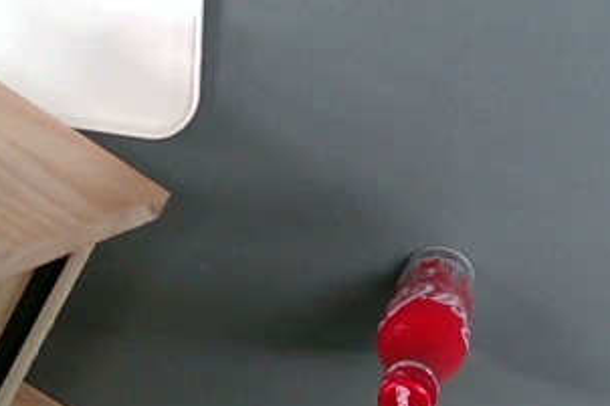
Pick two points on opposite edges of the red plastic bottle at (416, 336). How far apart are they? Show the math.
Real size ~ 5.3 cm
Opposite edges: (378, 334), (469, 340)
Apparent size = sqrt((469 - 378)**2 + (340 - 334)**2) = 91 px
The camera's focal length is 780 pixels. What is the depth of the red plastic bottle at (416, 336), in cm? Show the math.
Depth = focal length * real size / apparent size = 780 * 5.3 / 91 = 45.4 cm
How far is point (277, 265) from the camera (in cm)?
56.2
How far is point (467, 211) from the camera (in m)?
0.536
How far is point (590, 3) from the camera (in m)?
0.489
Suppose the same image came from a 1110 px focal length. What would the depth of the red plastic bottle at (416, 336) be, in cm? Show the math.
Depth = focal length * real size / apparent size = 1110 * 5.3 / 91 = 64.6 cm
